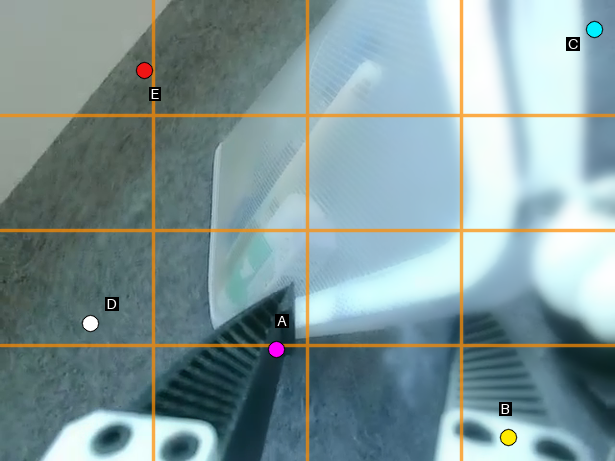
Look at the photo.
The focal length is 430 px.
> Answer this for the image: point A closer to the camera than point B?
Nope
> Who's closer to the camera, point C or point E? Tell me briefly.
Looks like point C.
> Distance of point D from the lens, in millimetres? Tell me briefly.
Roughly 291 mm from the viewpoint.
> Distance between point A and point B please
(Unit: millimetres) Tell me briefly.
~61 mm
